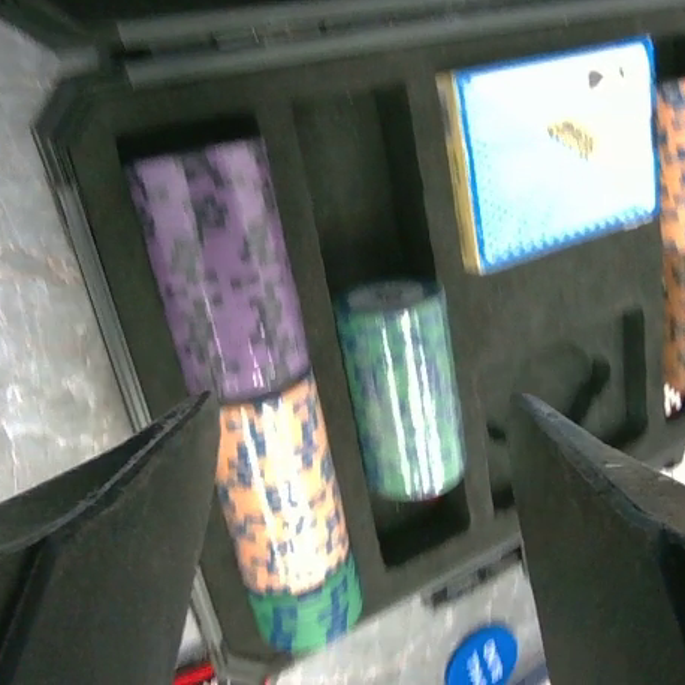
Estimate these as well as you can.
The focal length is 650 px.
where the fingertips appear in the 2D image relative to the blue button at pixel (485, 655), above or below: above
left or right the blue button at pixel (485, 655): right
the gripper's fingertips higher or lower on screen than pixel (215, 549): higher
